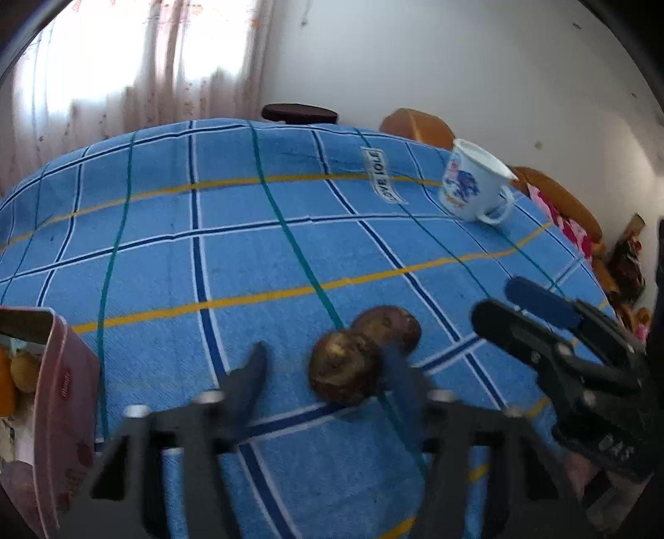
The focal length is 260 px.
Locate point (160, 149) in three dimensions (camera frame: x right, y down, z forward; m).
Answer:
(-0.187, -0.153, 0.214)

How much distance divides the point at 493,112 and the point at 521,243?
2.439m

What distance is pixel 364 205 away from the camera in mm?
269

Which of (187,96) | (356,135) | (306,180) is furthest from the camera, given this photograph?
(187,96)

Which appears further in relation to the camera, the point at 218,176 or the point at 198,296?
the point at 218,176

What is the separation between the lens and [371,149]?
0.998 ft

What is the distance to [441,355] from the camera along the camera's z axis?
0.497ft

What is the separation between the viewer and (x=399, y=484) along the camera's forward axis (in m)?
0.094

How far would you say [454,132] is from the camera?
6.054 feet

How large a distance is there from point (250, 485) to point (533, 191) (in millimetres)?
2613

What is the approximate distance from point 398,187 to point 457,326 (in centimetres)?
22.3

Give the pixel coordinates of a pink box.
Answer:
[62,398]

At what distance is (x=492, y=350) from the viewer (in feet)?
0.517

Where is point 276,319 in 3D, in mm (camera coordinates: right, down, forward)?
(-29, 22, 151)

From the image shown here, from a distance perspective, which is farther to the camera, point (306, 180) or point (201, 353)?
point (306, 180)

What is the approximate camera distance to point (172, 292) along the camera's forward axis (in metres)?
0.146

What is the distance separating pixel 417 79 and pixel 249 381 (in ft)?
8.213

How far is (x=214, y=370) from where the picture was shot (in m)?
0.120
